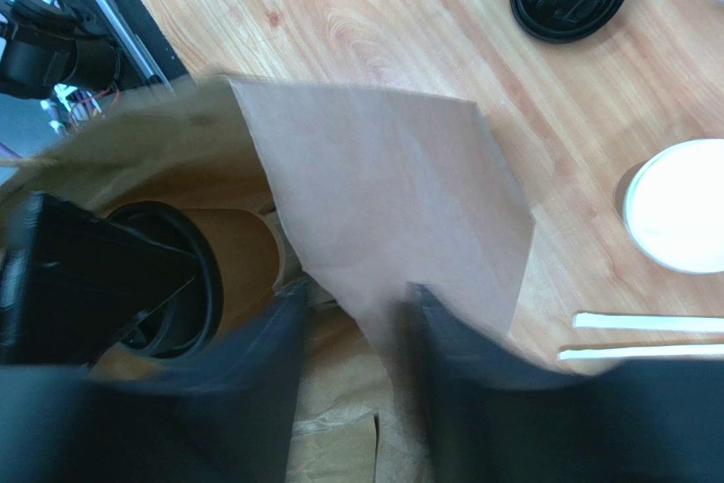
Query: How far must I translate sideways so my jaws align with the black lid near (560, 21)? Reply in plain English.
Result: Estimate: 6.6 inches right.
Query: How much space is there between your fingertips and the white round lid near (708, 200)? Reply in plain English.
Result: 10.6 inches.
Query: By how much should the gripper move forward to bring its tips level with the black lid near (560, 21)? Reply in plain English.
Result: About 11.5 inches, forward only.
